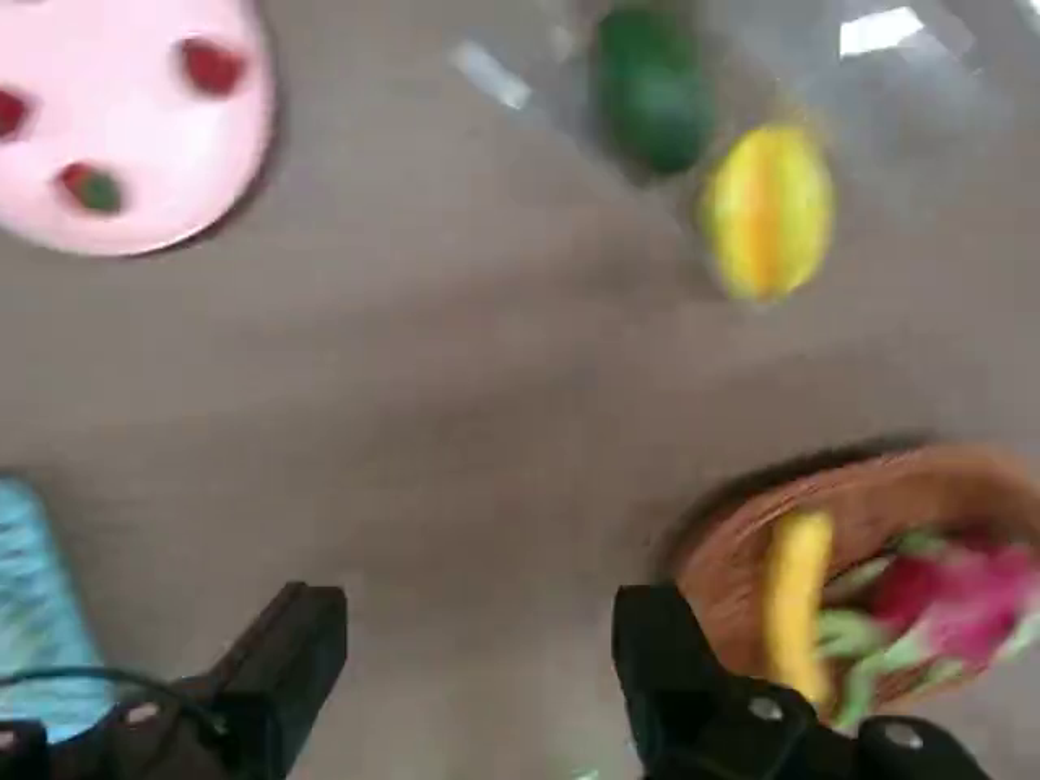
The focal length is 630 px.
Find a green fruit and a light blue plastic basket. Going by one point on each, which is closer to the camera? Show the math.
Green fruit: at (647, 80), depth ≈ 34.7 cm
Light blue plastic basket: at (44, 634), depth ≈ 42.7 cm
Comparison: 34.7 < 42.7
Answer: green fruit
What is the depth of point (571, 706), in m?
0.576
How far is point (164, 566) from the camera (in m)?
0.477
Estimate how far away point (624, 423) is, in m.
0.498
